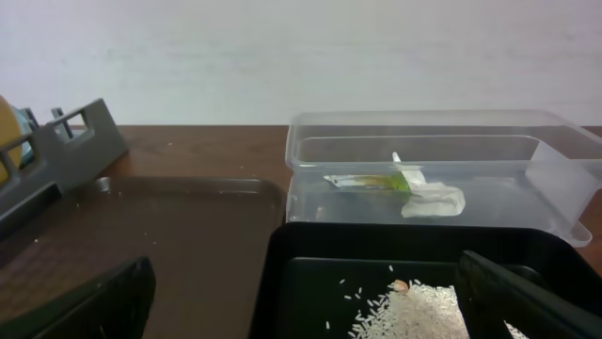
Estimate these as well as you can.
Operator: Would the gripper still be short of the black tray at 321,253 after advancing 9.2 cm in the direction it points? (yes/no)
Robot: Yes
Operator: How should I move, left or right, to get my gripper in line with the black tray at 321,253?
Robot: Right
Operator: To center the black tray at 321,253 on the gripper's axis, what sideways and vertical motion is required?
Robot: 2.3 cm to the right, 14.1 cm down
